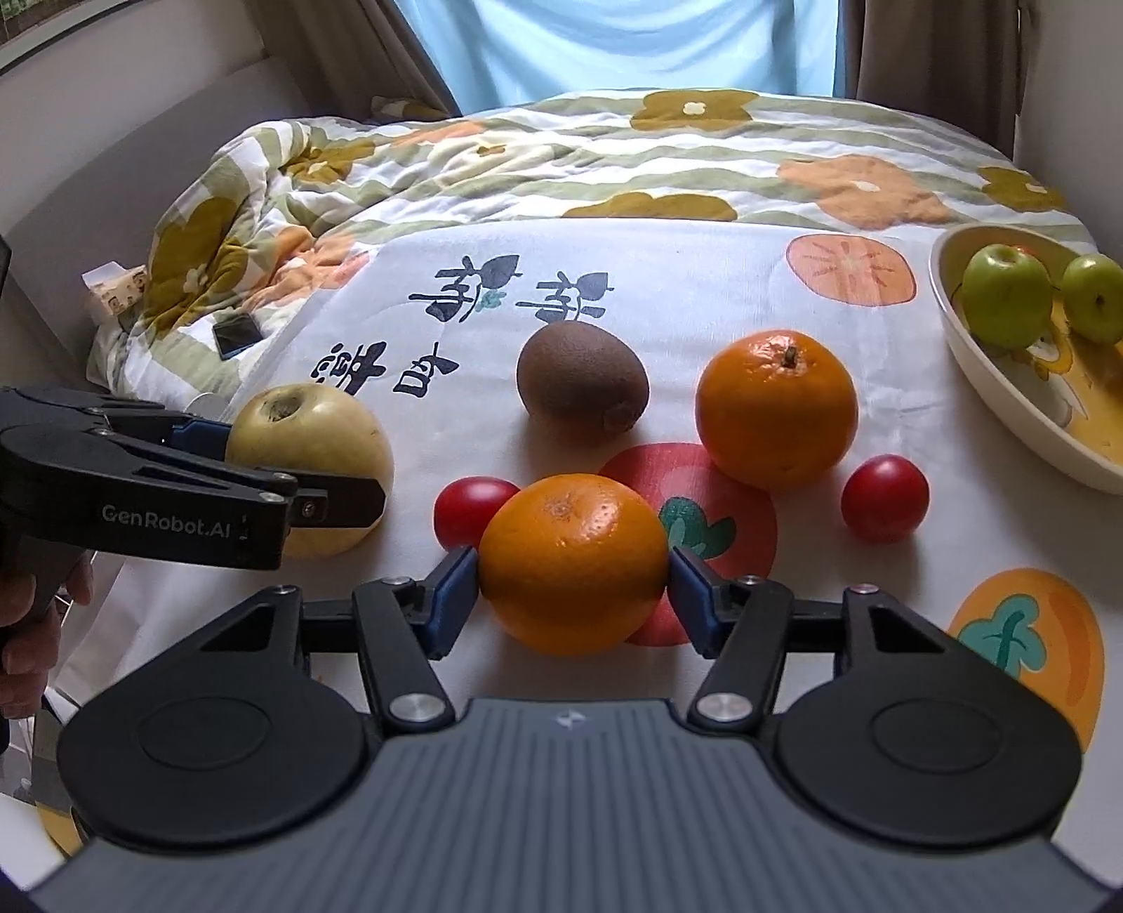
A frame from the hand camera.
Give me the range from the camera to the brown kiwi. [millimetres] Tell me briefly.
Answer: Close to 201 mm.
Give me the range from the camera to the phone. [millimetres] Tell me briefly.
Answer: Close to 716 mm.
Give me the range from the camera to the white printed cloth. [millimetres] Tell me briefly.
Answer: Close to 274 mm.
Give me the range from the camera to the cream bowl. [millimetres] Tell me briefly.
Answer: Close to 167 mm.
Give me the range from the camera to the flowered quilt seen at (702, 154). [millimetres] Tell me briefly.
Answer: Close to 801 mm.
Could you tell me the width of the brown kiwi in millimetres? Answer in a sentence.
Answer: I'd put it at 58 mm.
